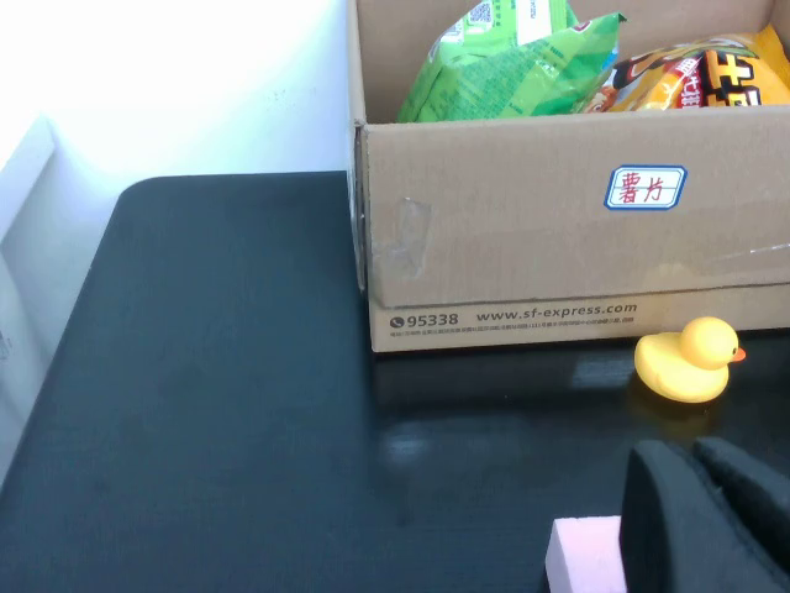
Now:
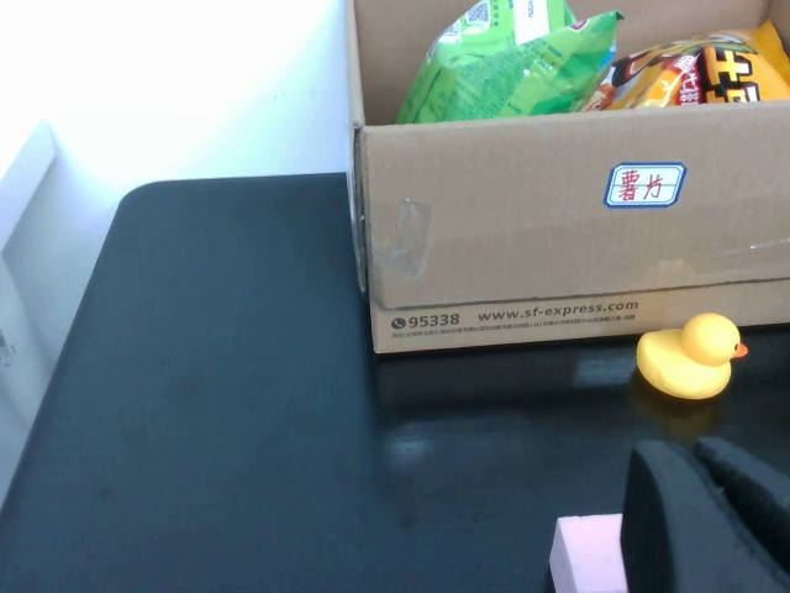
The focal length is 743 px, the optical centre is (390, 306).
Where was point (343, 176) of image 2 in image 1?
[344, 174]
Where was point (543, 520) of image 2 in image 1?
[540, 521]
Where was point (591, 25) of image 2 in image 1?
[594, 26]
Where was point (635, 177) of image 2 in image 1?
[635, 179]
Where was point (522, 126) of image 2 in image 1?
[524, 127]
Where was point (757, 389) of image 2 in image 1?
[754, 394]
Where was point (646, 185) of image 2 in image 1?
[646, 188]
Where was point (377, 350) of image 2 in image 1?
[375, 349]
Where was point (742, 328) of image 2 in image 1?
[740, 332]
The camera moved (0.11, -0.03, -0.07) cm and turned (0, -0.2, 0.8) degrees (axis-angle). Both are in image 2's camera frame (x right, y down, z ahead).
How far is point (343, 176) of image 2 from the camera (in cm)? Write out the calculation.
Same point in image 1: (344, 174)
Lens distortion: small
Without the rotation = (344, 174) rotated by (0, 0.2, -0.8) degrees = (345, 175)
Shift in x = 345 - 343 = 2 px, too small to triangulate
Depth: about 60.9 cm
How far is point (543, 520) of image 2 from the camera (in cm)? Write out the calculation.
Same point in image 1: (540, 521)
Lens distortion: small
Without the rotation = (540, 521) rotated by (0, 0.2, -0.8) degrees = (546, 519)
Shift in x = 546 - 543 = 3 px, too small to triangulate
Depth: about 35.7 cm
